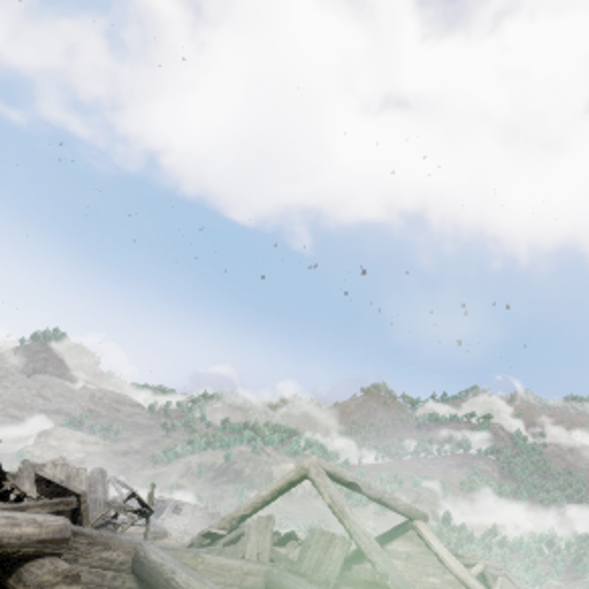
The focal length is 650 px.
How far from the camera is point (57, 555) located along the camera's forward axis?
629 centimetres

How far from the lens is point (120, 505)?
11.1 meters

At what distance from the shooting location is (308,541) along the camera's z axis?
38.9 ft

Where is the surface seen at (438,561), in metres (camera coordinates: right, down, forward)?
(4.36, 8.21, 18.26)

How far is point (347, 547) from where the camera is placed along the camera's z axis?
37.0 ft

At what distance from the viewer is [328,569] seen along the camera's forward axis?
36.7 ft

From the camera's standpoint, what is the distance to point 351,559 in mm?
20538

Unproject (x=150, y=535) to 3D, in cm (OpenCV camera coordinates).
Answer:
(-268, 484, 1297)

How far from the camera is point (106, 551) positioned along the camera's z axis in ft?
28.3

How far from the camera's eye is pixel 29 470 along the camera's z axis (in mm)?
12648

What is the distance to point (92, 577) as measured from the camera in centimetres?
836

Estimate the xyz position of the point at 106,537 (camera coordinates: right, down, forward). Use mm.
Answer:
(-2330, 3229, 8685)
